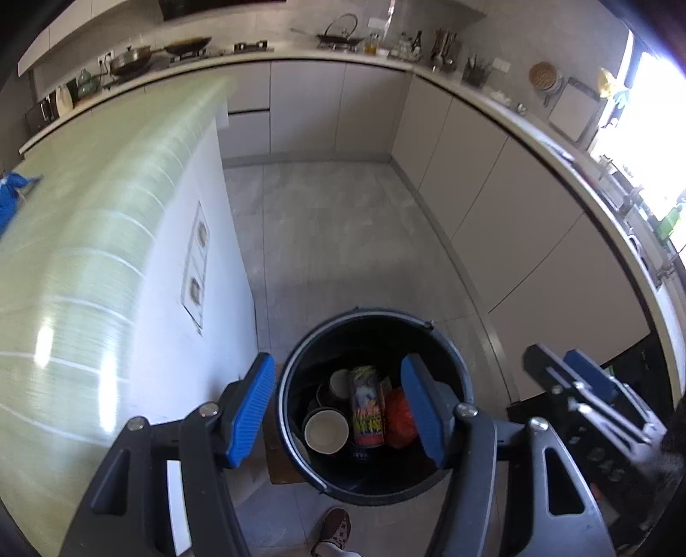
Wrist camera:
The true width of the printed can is 4.4 centimeters.
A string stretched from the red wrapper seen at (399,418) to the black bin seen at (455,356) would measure 12.9 centimeters.
